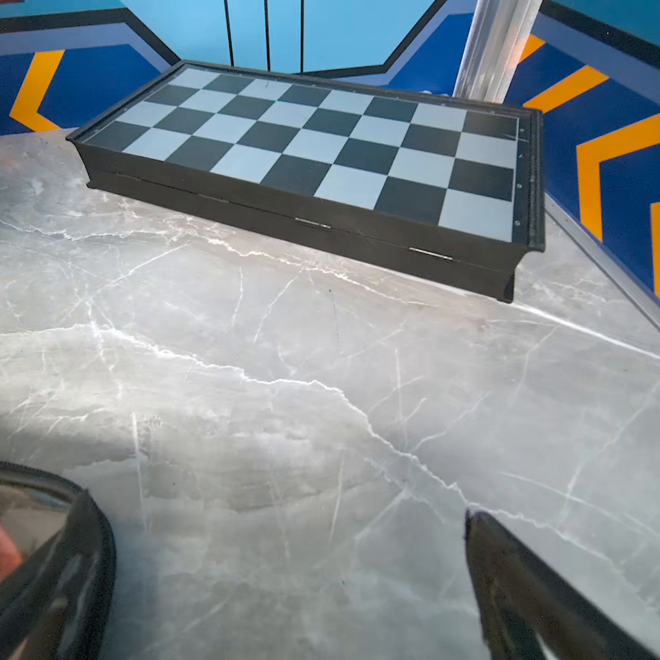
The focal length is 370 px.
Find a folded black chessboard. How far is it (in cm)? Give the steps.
Position in the image: (313, 149)
Endpoints: (126, 98), (543, 212)
Size in pixels = sqrt((543 - 126)^2 + (212 - 98)^2) = 432 px
True size: about 31.6 cm
Depth = focal length * true size / size in pixels = 370 * 31.6 / 432 = 27.1 cm
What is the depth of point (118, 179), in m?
0.278
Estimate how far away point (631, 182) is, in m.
0.282
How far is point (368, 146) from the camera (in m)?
0.251
